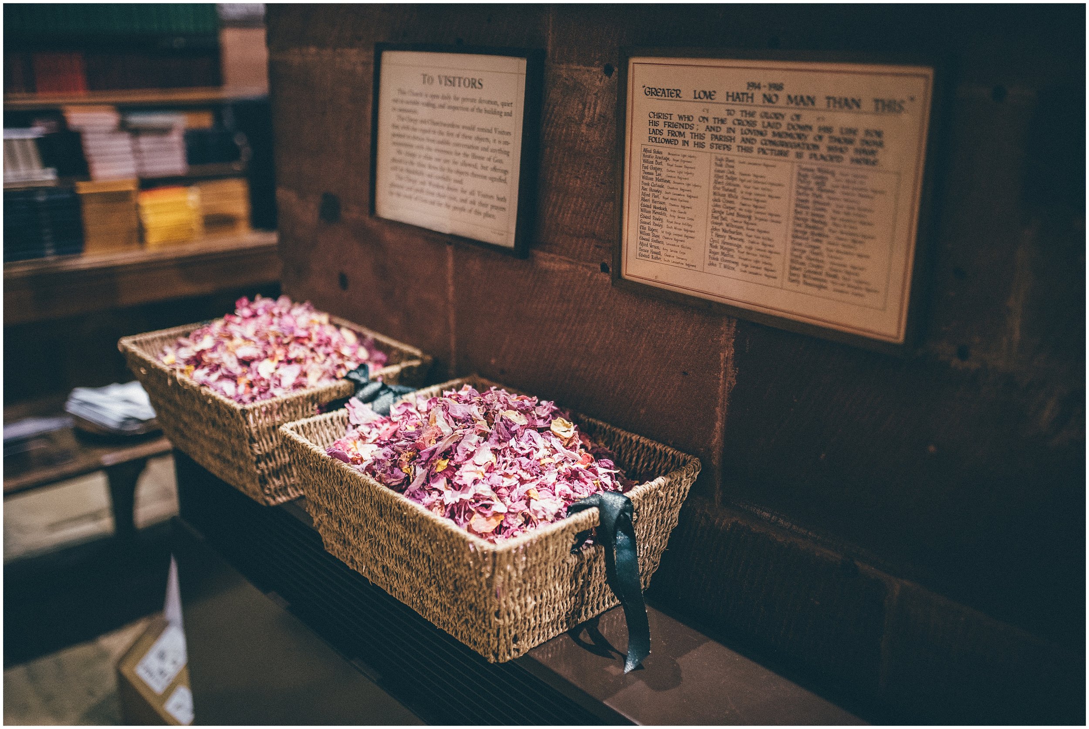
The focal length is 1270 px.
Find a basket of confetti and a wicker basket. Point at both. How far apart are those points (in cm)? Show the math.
Basket of confetti: at (484, 508), depth ~ 129.2 cm
Wicker basket: at (471, 564), depth ~ 122.4 cm
Offset in the image plane ~ 4.7 cm
Depth offset = 129.2 - 122.4 = 6.8 cm
Distance = sqrt(offset in the image plane**2 + depth offset**2) = sqrt(4.7**2 + 6.8**2) = 8.3 cm
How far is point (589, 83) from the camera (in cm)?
146.2
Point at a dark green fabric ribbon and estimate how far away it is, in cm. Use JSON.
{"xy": [620, 565], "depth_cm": 130.1}
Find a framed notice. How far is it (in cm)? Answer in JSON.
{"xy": [776, 189], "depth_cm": 127.1}
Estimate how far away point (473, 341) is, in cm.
173.7
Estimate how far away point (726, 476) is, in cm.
141.0
